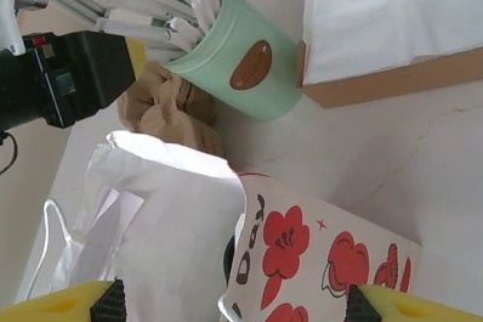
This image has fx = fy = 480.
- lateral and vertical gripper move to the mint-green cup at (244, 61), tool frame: right 0.010 metres; down 0.078 metres
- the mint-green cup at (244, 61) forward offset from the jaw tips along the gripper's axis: 0.390 metres
